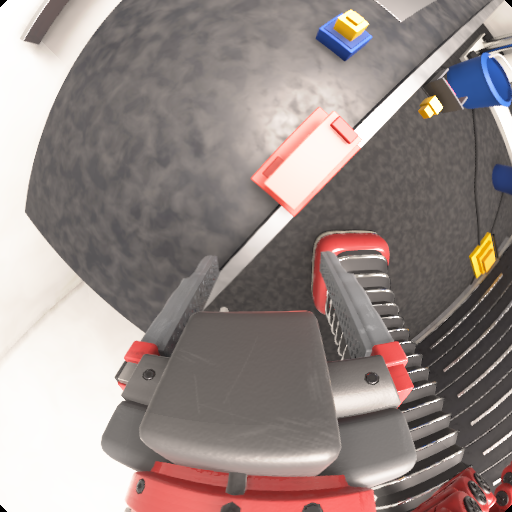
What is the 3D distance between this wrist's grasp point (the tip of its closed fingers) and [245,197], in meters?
0.23

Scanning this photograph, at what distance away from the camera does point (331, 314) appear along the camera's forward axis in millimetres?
1091

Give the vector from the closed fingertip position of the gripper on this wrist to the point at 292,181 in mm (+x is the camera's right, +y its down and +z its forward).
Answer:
(37, -102, 96)

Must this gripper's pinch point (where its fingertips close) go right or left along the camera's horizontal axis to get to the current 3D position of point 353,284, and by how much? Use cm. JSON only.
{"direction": "right", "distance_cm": 4.5}

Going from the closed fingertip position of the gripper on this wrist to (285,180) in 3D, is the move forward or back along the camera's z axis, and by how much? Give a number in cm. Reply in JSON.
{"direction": "forward", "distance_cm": 9.7}

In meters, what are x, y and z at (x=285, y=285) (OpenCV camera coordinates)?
(0.201, 0.201, 1.451)

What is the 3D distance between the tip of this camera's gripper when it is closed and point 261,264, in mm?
1231

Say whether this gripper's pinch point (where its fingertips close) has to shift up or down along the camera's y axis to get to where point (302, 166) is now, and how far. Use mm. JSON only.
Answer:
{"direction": "up", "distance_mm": 120}

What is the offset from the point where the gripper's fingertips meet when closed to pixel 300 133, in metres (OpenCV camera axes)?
(0.056, -0.188, 0.113)

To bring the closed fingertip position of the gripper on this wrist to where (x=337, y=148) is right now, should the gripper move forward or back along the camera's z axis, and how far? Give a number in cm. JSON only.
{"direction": "forward", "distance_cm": 7.3}

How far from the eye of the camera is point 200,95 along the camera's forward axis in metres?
0.30

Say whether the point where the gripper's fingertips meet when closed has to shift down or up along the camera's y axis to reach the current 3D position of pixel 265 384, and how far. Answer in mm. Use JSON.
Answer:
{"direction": "down", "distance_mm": 16}

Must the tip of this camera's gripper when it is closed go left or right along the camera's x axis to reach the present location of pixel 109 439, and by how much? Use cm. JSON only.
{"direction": "left", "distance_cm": 4.8}

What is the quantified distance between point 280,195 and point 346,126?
12.8 centimetres

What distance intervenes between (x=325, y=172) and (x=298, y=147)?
0.157ft

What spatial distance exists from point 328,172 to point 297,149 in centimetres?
5.0

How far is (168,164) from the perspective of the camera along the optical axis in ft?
1.16

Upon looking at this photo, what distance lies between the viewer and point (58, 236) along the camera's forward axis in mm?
437

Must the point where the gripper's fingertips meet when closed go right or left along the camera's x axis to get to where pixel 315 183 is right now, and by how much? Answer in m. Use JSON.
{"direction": "right", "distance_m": 0.068}

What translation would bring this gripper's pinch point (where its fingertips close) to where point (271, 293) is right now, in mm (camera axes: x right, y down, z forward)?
(98, 257, 1317)
